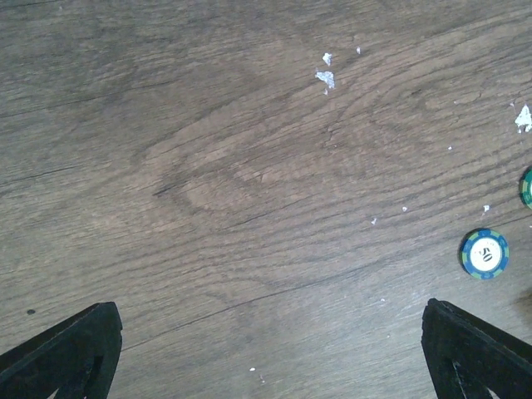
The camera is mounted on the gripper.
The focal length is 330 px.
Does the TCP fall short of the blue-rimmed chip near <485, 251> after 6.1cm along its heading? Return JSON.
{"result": true}
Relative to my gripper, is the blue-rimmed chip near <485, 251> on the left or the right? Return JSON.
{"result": "right"}
